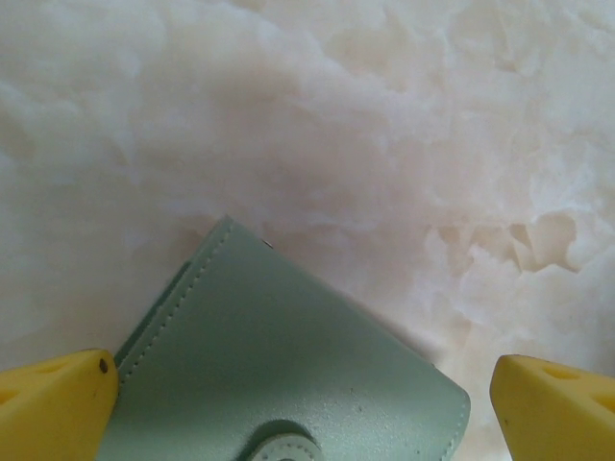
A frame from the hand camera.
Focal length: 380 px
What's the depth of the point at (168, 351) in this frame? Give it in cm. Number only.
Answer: 9.8
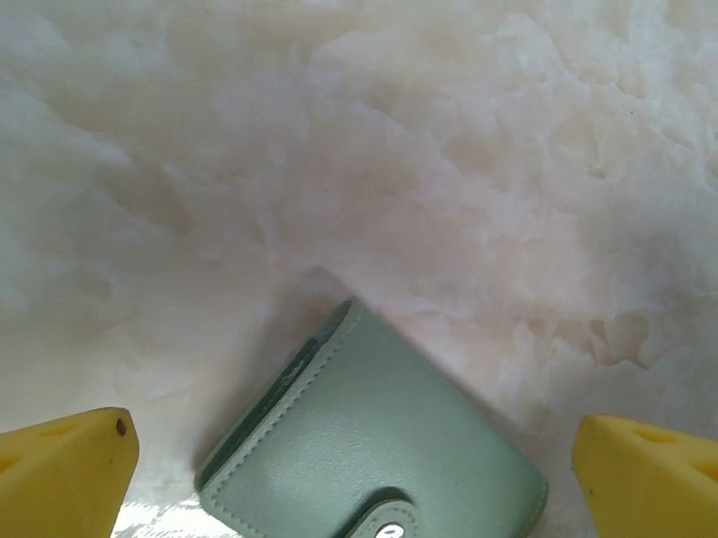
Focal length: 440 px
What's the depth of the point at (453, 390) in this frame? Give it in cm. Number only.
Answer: 15.6
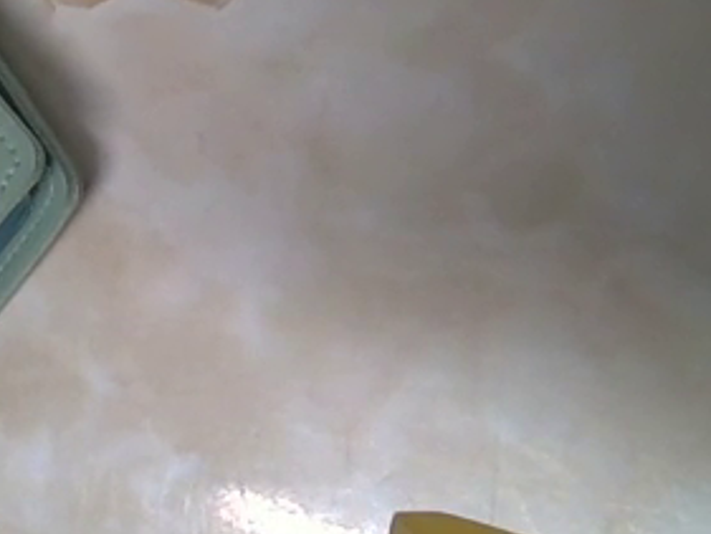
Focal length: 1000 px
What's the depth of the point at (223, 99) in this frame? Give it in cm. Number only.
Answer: 15.2
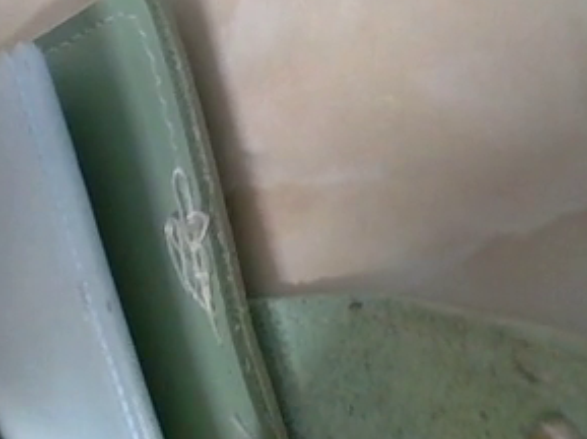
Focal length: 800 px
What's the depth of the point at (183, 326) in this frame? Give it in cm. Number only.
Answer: 10.1
